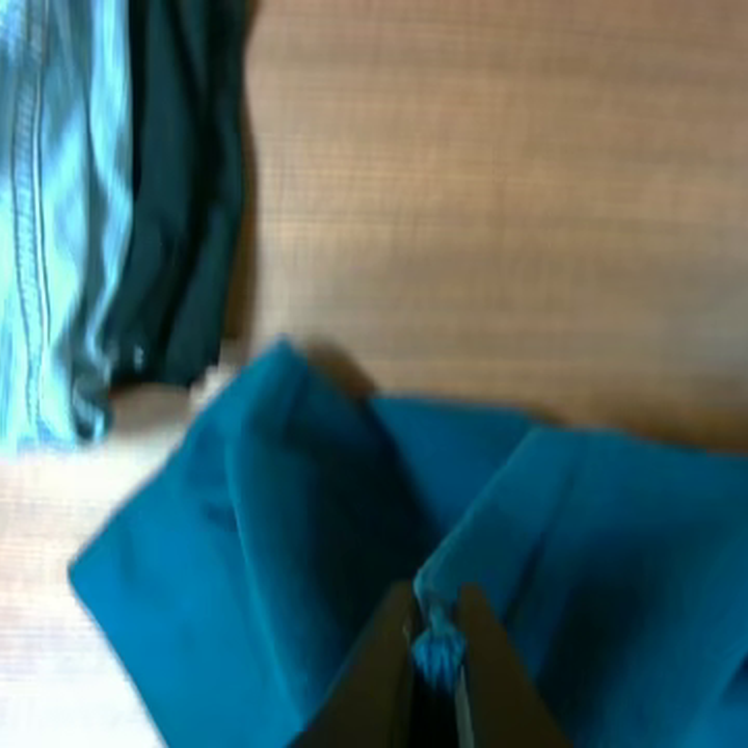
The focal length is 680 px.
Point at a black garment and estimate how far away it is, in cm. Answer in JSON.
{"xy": [188, 34], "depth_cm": 29.6}
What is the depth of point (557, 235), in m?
0.34
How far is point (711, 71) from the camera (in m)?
0.34
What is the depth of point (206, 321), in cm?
30.2
